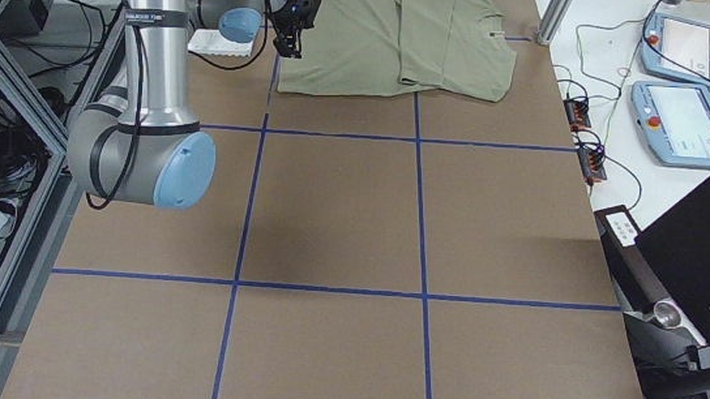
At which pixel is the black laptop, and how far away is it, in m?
(697, 248), 0.872 m
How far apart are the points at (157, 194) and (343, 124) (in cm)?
66.1
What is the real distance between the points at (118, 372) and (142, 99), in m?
0.574
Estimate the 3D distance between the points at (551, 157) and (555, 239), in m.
0.224
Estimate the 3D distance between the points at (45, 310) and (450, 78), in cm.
111.3
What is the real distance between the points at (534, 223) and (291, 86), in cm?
70.4
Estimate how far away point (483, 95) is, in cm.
130.7
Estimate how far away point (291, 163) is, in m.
1.192
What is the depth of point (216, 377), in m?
0.915
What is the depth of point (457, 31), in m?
1.465
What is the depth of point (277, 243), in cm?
107.3
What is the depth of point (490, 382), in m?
0.911
